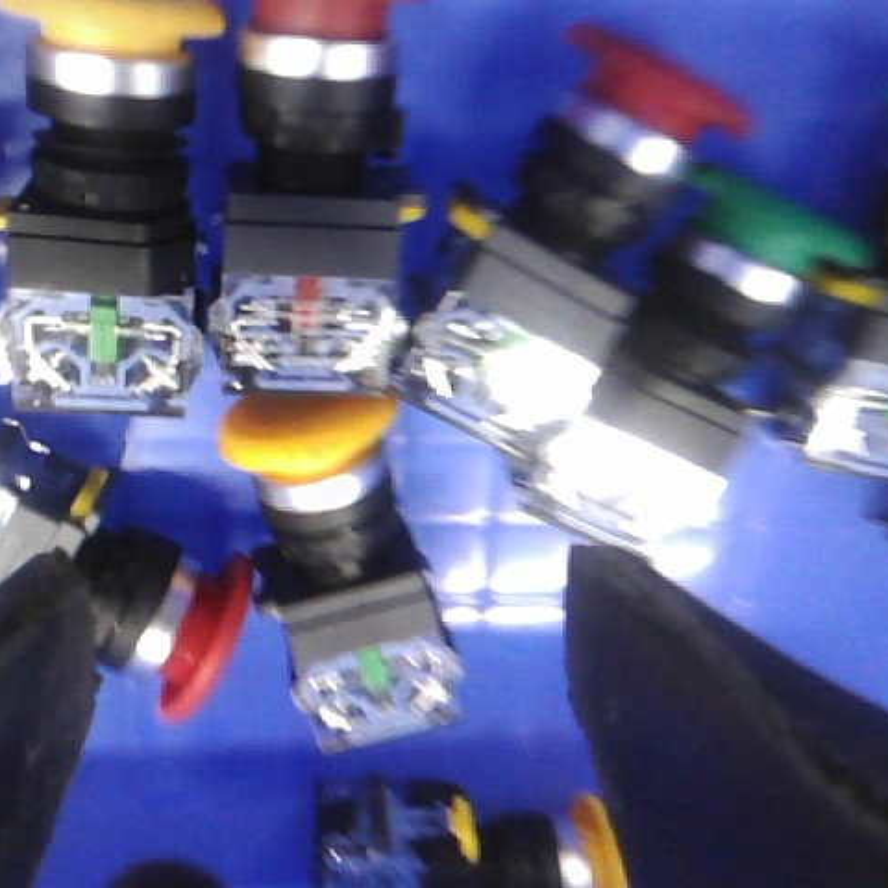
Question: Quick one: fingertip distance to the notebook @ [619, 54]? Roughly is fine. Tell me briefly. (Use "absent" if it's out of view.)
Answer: absent

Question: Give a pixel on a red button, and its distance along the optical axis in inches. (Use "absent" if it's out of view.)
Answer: [208, 639], 7 inches

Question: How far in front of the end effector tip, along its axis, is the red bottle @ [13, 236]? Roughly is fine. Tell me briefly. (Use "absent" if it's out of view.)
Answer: absent

